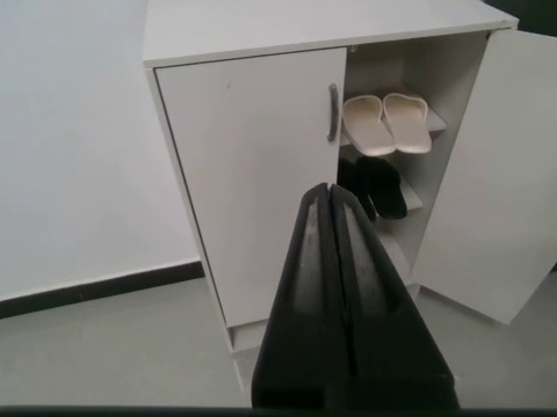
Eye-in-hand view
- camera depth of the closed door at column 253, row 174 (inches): 22.8
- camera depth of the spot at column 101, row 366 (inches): 37.9
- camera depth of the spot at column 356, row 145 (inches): 25.0
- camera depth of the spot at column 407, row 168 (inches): 34.2
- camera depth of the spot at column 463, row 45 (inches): 23.8
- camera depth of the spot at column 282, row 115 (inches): 20.6
